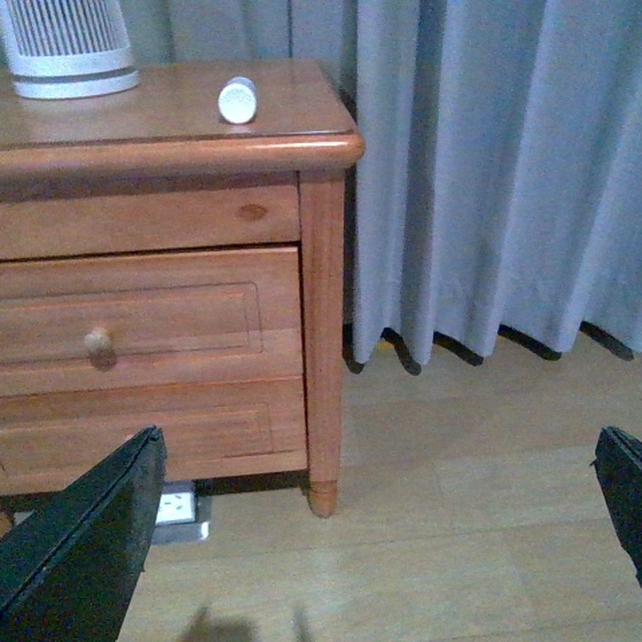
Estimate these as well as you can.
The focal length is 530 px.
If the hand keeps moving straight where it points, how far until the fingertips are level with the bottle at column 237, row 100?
about 39 cm

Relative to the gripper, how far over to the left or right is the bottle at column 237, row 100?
left 9 cm

